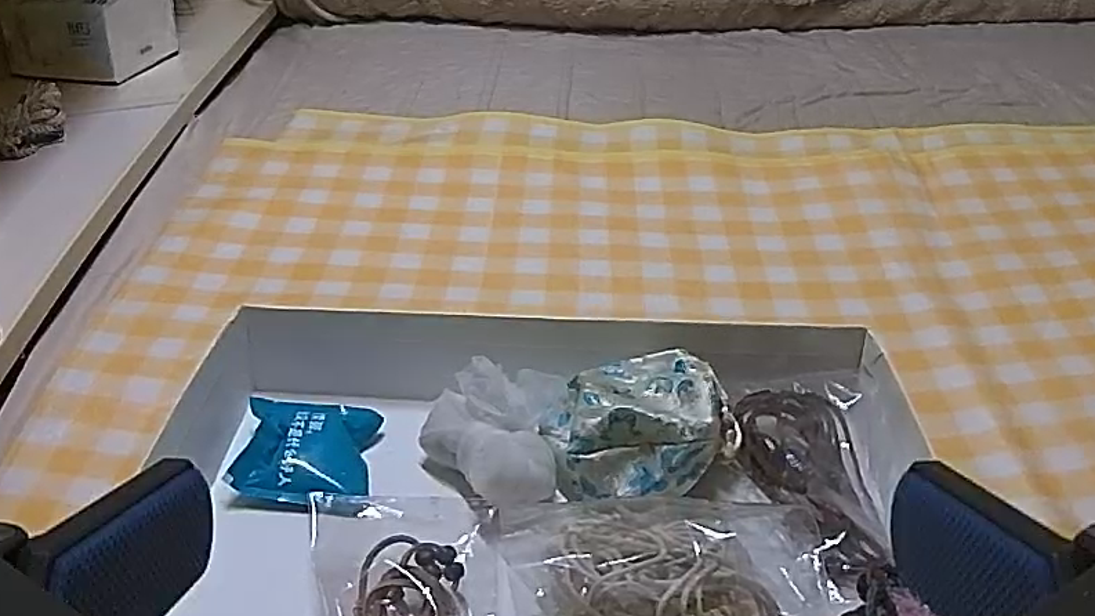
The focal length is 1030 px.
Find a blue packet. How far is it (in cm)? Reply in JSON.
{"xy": [300, 445], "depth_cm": 44.7}
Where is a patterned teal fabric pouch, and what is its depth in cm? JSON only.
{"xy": [638, 417], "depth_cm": 42.7}
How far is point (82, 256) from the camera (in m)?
0.616
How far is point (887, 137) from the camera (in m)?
0.800
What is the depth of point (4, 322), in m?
0.523
